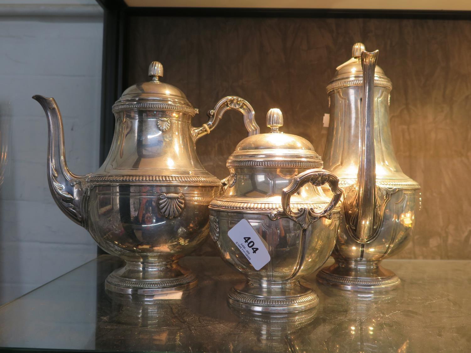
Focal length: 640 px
(1) What's the depth of point (81,192) in this frame?
Solution: Approx. 62.6 cm
(2) Work out how far the teapot spout @ (367,153) is from the camera's viewpoint.
Solution: Approx. 58.2 cm
(3) In terms of distance to the camera, which is greater: point (461,97) or the domed lid @ (274,148)?
Solution: Point (461,97)
(4) What distance separates the ribbed base rim @ (273,302) from the camera?
Solution: Approx. 56.4 cm
